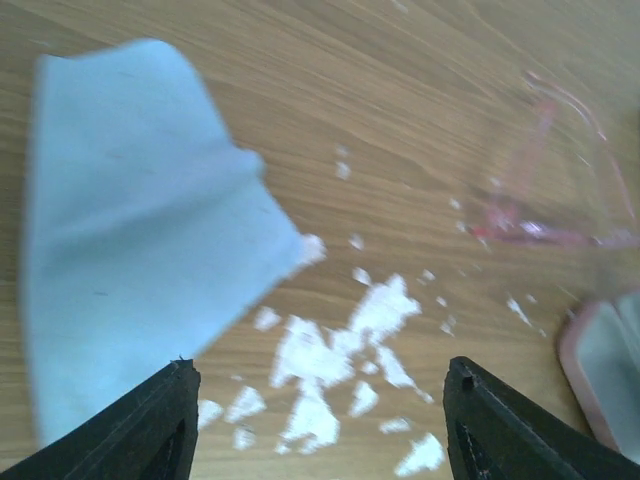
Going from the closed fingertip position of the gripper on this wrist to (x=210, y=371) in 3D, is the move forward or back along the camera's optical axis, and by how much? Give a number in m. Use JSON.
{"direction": "forward", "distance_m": 0.071}

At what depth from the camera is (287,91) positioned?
0.660ft

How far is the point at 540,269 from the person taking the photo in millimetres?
283

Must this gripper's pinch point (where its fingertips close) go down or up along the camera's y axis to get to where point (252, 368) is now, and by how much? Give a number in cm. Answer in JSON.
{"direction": "down", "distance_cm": 2.1}

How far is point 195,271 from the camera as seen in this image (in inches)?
6.57

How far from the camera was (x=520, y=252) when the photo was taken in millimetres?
275

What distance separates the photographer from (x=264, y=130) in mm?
192

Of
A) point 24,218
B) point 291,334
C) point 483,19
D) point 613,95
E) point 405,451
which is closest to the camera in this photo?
point 24,218

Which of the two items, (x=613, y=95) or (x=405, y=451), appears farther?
(x=613, y=95)

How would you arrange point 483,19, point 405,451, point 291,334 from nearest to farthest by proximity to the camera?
point 291,334
point 405,451
point 483,19

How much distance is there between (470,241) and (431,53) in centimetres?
12.6

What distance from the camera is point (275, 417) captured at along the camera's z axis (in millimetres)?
178

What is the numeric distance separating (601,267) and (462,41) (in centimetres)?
21.6

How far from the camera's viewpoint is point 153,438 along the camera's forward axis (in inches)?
2.96

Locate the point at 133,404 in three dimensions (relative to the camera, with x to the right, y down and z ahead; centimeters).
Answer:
(-3.4, 3.0, 7.2)

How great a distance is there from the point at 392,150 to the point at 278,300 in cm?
11.2

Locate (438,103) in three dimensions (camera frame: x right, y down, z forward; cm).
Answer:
(7.8, -9.1, 25.3)

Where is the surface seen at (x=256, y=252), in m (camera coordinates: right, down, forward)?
(-0.029, 0.004, 0.182)

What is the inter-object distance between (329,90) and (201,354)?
15.0 cm

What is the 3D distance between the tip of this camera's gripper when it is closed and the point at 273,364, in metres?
0.090

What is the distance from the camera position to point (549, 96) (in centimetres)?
31.7

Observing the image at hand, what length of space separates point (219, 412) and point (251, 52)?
0.170 meters

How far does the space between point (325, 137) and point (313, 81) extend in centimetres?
3.1

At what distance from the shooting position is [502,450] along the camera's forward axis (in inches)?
2.73

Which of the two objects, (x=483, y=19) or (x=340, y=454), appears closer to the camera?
(x=340, y=454)

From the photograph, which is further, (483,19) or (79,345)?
(483,19)

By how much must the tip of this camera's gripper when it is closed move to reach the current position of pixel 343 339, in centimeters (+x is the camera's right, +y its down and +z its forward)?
(1.2, 1.4, 10.4)
